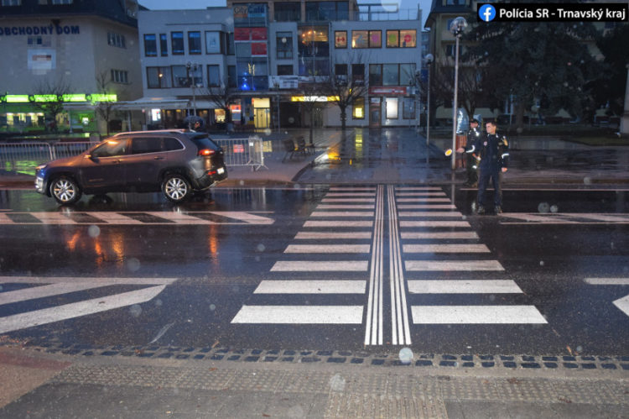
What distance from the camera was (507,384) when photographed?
4438 millimetres

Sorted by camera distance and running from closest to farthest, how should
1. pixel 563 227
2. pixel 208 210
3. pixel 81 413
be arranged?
pixel 81 413 → pixel 563 227 → pixel 208 210

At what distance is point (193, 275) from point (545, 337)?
4801 mm

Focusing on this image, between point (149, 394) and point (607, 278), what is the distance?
20.1 feet

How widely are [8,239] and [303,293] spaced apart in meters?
6.84

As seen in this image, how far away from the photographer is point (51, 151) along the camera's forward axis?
2216cm

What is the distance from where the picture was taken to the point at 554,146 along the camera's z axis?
29.2 meters

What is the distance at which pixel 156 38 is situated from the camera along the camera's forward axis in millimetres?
57344

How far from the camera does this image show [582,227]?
10.1 metres

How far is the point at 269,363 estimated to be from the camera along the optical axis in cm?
490

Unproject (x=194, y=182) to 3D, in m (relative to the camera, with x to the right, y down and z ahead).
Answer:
(-3.22, -0.72, 13.75)

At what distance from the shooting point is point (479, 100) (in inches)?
1398

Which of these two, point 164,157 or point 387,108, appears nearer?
point 164,157

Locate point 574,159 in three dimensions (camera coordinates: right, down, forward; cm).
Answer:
(1120, -216, 2211)

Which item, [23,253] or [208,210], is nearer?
[23,253]

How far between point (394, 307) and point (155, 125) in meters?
49.0

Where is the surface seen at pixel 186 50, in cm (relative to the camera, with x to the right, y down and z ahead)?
(-1425, -1766, 5728)

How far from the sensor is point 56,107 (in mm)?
49000

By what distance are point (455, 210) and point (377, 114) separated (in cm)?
4787

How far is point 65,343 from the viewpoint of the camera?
17.9 ft

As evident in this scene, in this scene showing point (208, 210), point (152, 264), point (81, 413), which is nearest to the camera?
point (81, 413)

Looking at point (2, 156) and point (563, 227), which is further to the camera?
point (2, 156)

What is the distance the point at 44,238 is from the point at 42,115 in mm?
52467
